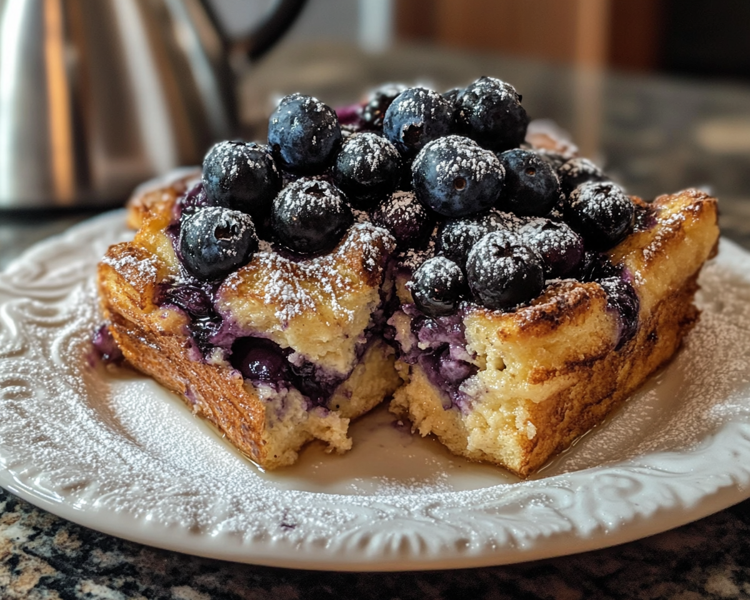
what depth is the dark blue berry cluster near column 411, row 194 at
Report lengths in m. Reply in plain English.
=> From the viewpoint of this photo, the dark blue berry cluster near column 411, row 194 is 0.243 m away.
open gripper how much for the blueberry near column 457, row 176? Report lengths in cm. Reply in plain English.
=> The real width of the blueberry near column 457, row 176 is roughly 1.8 cm.
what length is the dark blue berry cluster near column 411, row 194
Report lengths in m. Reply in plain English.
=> The estimated length of the dark blue berry cluster near column 411, row 194 is 0.090 m.
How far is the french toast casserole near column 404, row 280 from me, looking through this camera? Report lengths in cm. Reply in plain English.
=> The french toast casserole near column 404, row 280 has a depth from the camera of 24.0 cm.
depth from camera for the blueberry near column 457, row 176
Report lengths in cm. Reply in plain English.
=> The blueberry near column 457, row 176 sits 23.0 cm from the camera.
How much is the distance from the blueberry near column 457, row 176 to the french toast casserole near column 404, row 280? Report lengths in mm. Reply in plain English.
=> A straight line from the blueberry near column 457, row 176 to the french toast casserole near column 404, row 280 would be 24 mm long.
